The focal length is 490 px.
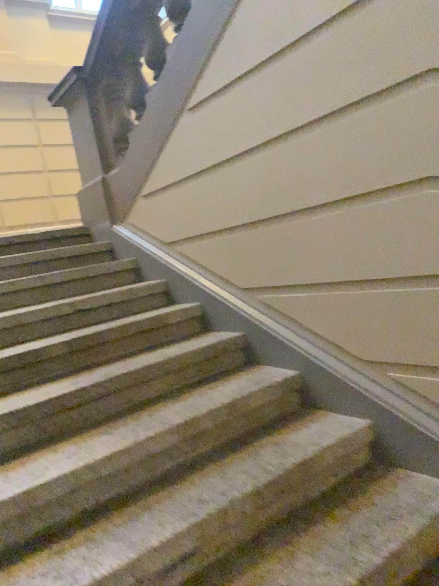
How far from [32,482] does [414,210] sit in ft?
4.70

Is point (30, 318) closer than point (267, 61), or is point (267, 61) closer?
point (267, 61)

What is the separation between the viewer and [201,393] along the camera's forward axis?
2006 mm

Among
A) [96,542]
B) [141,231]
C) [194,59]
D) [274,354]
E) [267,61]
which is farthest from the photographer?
[141,231]

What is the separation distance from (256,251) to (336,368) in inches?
25.4

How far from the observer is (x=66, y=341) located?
7.18ft

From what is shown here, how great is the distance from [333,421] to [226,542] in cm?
66

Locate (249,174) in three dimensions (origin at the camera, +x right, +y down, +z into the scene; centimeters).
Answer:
(14, -50, 217)

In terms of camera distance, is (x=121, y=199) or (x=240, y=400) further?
(x=121, y=199)

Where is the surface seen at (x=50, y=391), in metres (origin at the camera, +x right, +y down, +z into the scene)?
(-0.64, 0.40, 1.85)

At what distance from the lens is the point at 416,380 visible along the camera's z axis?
5.45ft

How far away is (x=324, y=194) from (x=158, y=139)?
1279 millimetres

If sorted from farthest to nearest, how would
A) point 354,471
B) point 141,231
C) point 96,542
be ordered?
point 141,231 > point 354,471 > point 96,542

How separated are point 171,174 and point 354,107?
1.27 meters

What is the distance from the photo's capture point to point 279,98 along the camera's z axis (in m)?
1.93

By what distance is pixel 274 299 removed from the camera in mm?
2182

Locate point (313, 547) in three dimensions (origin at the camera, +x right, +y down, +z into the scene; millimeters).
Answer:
(269, 738, 1384)

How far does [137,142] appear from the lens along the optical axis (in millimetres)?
2967

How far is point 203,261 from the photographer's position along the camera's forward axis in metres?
2.60

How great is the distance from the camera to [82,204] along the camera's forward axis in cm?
360

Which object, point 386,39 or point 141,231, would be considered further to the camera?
point 141,231

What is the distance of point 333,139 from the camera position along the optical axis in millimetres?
1753

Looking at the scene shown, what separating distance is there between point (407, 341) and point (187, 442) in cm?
83
